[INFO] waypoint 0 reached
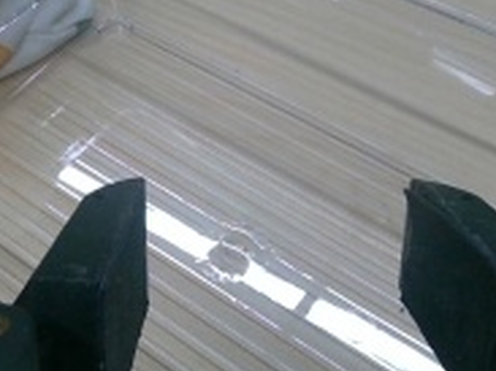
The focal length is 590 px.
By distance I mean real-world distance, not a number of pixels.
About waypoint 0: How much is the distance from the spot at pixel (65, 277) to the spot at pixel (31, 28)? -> 22 centimeters
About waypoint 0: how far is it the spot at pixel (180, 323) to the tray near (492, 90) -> 18 centimeters
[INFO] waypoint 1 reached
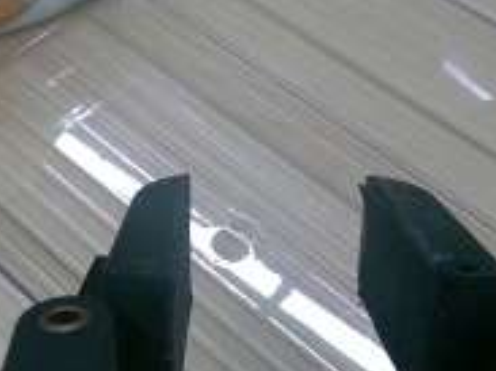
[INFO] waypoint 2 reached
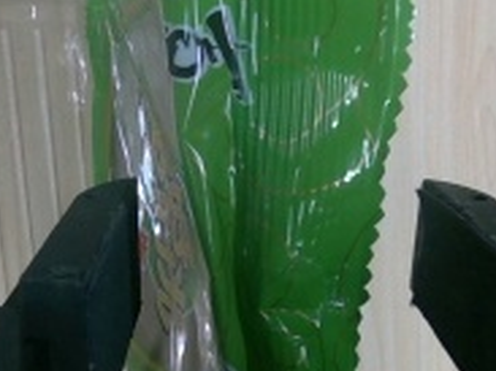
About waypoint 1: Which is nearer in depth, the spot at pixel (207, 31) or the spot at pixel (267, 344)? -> the spot at pixel (267, 344)
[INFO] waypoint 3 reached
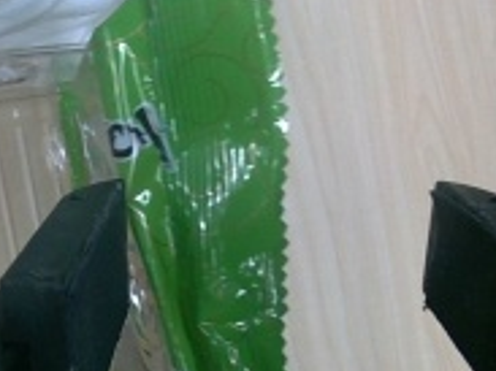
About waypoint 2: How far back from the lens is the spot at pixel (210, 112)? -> 6 centimeters
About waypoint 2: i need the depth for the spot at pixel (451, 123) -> 26 centimeters
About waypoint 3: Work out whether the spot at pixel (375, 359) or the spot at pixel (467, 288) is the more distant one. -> the spot at pixel (375, 359)
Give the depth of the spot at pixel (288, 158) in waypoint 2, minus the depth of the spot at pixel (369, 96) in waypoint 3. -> -22 centimeters
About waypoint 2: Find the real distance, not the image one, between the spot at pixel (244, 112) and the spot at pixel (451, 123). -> 22 centimeters
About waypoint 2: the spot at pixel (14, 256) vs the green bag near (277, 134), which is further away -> the spot at pixel (14, 256)
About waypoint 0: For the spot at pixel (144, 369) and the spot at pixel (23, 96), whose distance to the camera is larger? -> the spot at pixel (23, 96)
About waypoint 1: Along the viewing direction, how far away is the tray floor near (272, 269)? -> 21 centimeters
